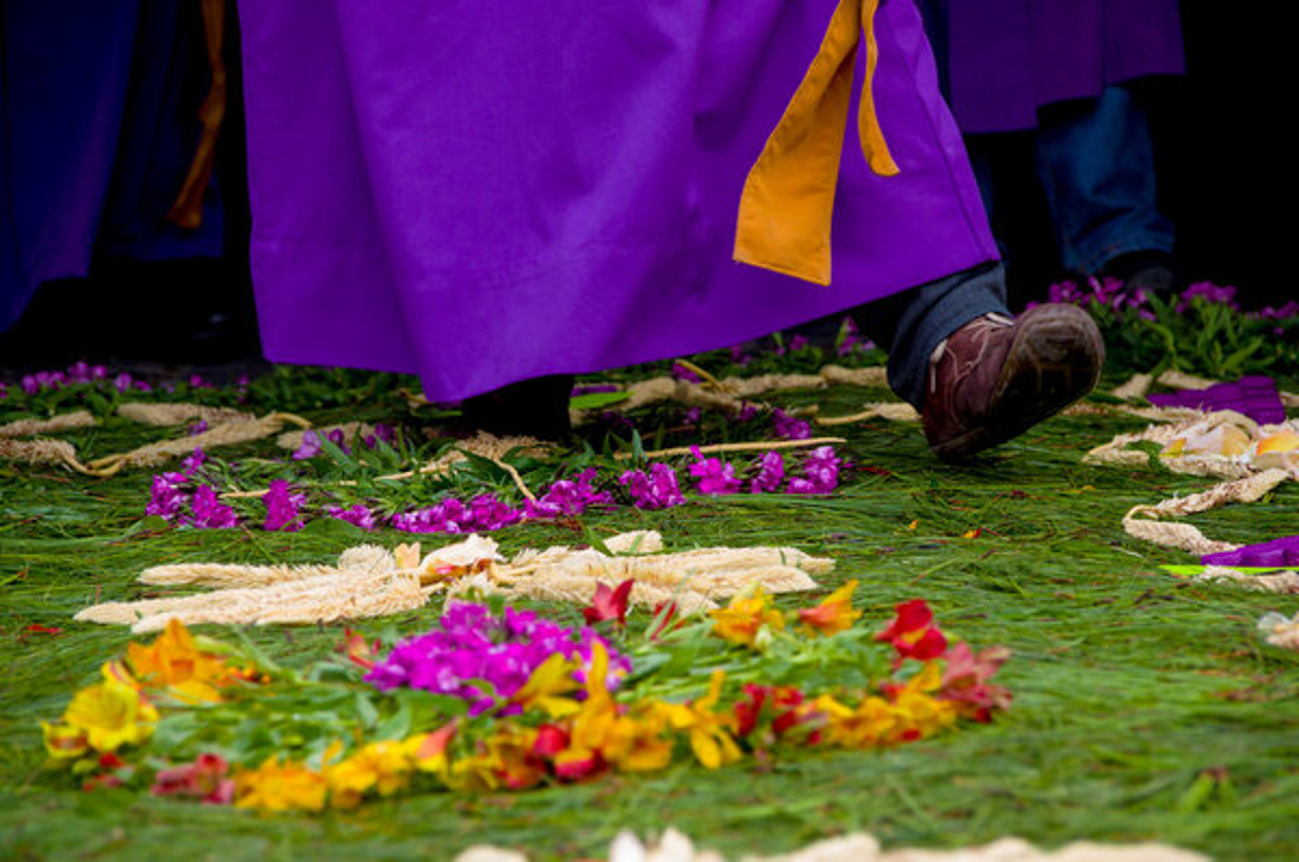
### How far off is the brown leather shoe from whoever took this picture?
Depth: 7.0 feet.

